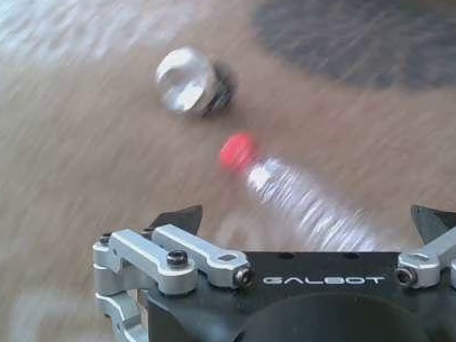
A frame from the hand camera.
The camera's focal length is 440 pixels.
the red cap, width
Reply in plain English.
To grasp the red cap, the gripper must open about 3.3 cm.

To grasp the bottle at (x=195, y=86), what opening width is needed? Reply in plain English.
The real-world width of the bottle at (x=195, y=86) is close to 8.3 cm.

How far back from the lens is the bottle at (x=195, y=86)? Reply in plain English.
The picture puts the bottle at (x=195, y=86) at a depth of 44.4 cm.

